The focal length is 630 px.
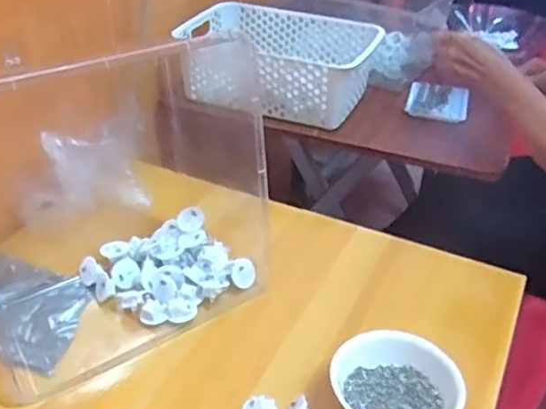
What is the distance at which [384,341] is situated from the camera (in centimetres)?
61.2

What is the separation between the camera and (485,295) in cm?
71.4

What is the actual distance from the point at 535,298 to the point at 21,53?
795 mm

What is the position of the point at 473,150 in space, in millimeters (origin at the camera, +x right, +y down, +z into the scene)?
(294, -80, 933)

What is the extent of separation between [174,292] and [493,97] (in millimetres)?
523

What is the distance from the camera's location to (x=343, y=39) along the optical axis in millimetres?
1081

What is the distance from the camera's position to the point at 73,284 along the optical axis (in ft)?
2.346

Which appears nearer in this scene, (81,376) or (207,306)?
(81,376)

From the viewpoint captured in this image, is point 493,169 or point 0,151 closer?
point 0,151

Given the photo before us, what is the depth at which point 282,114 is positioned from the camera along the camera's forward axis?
3.270 ft

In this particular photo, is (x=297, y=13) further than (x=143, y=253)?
Yes

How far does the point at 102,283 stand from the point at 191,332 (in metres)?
0.116

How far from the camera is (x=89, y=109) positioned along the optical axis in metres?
0.893

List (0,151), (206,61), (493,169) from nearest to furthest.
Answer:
(0,151) → (493,169) → (206,61)

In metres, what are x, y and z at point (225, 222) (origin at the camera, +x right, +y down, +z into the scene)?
(-0.059, 0.022, 0.783)

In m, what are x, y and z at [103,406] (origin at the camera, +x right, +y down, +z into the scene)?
(-0.158, 0.188, 0.584)

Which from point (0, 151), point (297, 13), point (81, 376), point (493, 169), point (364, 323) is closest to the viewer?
point (81, 376)

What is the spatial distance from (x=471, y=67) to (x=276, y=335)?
0.477m

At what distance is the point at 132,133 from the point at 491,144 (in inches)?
20.57

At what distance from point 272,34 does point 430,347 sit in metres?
0.712

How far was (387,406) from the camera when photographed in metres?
0.579

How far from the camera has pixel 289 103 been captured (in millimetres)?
985

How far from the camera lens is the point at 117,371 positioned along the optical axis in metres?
0.619
